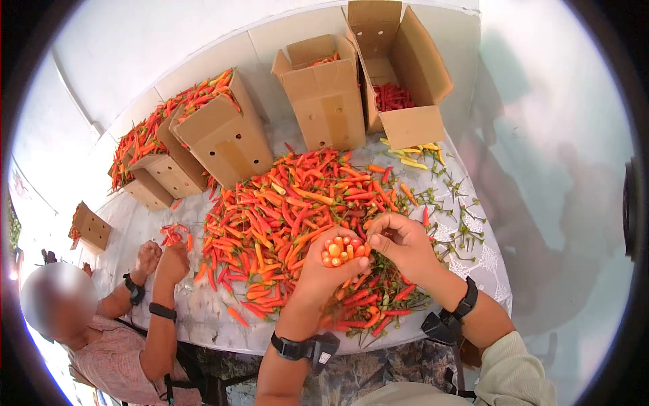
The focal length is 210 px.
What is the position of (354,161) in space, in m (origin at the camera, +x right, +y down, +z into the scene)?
(0.074, -0.120, 0.504)

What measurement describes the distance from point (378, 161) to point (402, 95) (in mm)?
222

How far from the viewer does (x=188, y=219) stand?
0.526m

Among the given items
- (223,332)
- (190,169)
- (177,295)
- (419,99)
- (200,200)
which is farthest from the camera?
(200,200)

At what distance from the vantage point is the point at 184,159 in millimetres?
474

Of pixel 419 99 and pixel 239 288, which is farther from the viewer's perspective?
pixel 419 99

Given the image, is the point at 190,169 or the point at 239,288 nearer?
the point at 239,288

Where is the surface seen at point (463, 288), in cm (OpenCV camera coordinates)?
(19.9, 11.2, 23.1)

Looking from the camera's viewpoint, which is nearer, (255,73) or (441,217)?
(441,217)

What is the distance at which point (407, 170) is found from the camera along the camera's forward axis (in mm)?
455

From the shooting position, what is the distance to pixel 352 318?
0.308m

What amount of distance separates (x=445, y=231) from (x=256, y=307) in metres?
0.394

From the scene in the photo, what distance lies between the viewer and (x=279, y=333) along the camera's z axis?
26.0cm

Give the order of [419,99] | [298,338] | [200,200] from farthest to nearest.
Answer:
1. [200,200]
2. [419,99]
3. [298,338]

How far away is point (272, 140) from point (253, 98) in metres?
0.158

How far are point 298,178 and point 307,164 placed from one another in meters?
0.045

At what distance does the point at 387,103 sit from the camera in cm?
49.1

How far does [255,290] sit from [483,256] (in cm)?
45.6

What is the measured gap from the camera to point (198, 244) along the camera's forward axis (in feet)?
1.526

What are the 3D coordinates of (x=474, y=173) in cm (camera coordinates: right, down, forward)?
(72.8, -17.4, 80.5)

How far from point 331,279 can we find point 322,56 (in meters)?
0.630

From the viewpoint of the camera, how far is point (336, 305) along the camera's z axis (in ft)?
1.063

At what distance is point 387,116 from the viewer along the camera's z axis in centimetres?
37.3
